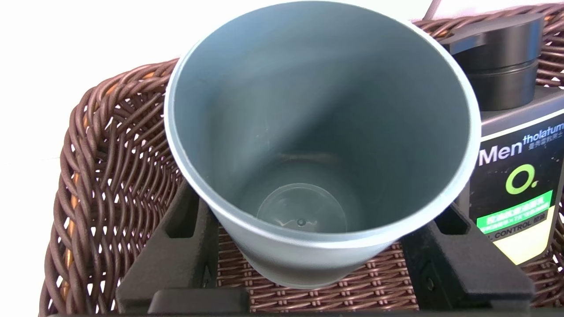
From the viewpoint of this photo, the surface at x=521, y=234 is fifteen centimetres away.
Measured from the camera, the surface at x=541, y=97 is twelve centimetres away.
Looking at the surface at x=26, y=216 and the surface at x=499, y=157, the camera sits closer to the surface at x=499, y=157.
